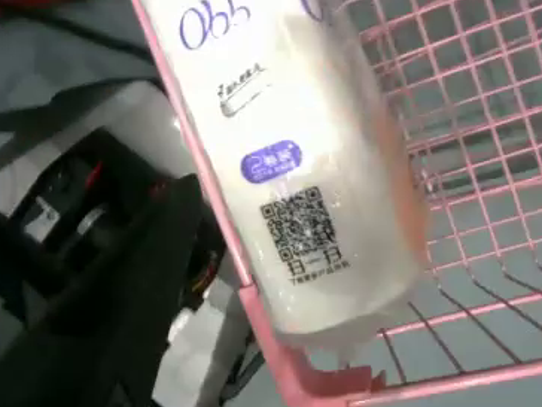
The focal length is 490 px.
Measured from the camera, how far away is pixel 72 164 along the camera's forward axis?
31.78 inches

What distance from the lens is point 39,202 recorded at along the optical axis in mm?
821

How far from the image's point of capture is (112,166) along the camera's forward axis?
81.0cm

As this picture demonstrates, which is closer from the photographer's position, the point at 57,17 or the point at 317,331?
the point at 317,331

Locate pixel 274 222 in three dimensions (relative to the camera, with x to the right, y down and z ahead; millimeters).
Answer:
(2, 9, 210)

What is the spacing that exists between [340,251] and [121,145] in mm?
653

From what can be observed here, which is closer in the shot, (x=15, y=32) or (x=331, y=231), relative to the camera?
(x=331, y=231)

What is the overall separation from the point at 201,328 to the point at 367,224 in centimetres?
62.2

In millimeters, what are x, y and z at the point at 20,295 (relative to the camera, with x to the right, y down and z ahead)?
(-190, 71, 402)

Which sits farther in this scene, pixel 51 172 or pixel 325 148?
pixel 51 172

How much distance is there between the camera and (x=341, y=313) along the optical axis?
21.0 centimetres

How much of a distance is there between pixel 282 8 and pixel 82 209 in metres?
0.695

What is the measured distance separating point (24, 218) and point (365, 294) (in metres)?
0.747

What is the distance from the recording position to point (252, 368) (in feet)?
2.578

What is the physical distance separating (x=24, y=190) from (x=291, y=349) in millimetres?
658

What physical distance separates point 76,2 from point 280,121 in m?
0.892

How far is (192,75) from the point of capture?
0.698 ft

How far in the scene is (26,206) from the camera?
812mm

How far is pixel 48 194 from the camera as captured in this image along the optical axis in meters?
0.819

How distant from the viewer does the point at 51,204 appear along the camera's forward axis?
0.823 meters

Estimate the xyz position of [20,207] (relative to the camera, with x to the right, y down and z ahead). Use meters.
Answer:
(-0.378, 0.008, 0.802)
